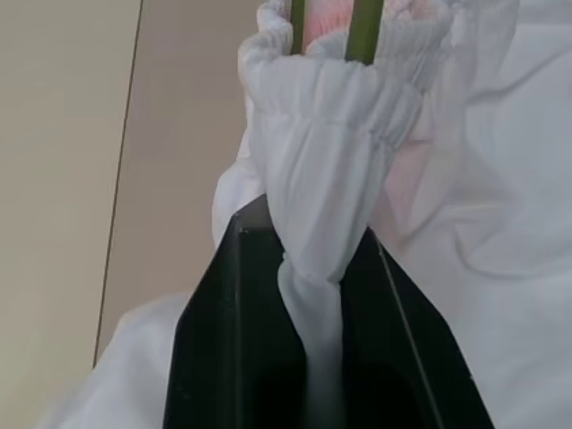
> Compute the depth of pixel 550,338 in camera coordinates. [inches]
7.8 in
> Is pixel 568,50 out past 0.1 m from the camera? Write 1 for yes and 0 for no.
1
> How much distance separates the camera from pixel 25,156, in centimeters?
31.6 cm
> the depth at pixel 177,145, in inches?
11.0 in
